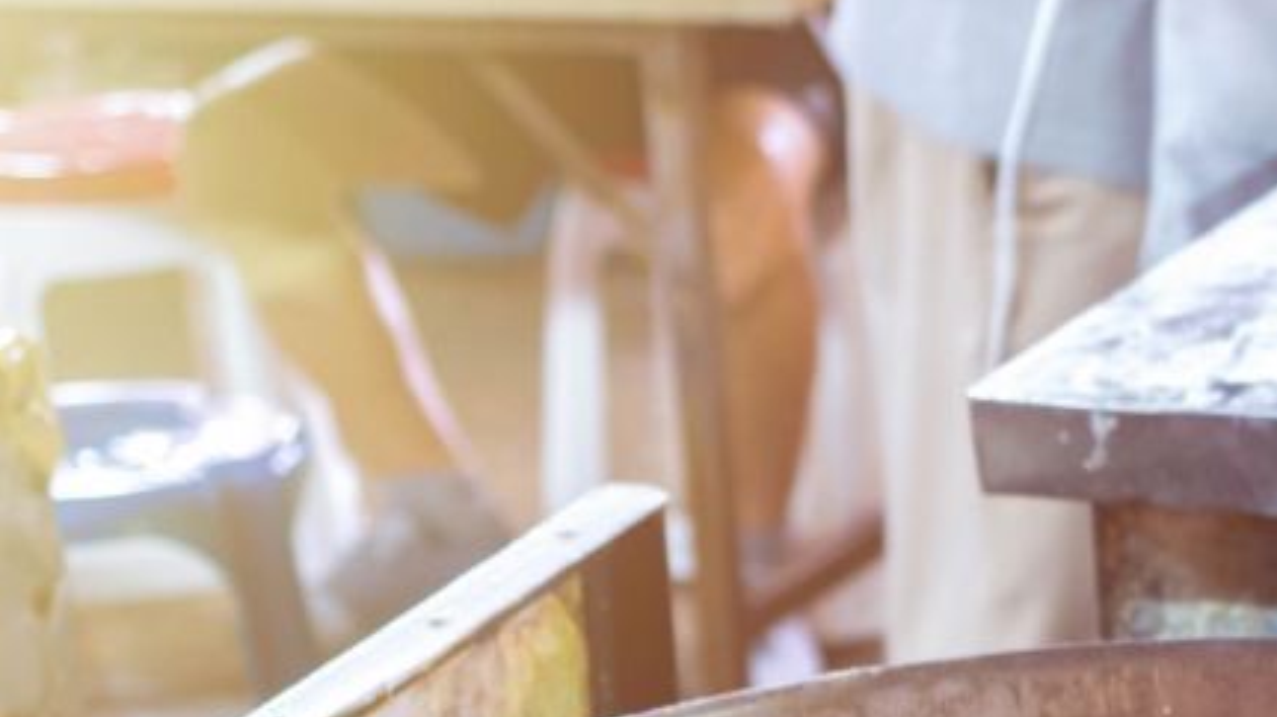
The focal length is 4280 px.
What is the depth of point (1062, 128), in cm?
235.1
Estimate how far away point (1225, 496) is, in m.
1.591
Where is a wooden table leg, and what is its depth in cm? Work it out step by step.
Position in the image: (694, 345)
Edges: (671, 31), (724, 688)
Apparent span = √((724 - 671)² + (688 - 31)²) = 659 px
Real span ≈ 42.5 cm
Depth = focal length · real span / apparent span = 4280 · 42.5 / 659 = 276.0 cm
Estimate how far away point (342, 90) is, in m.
3.117
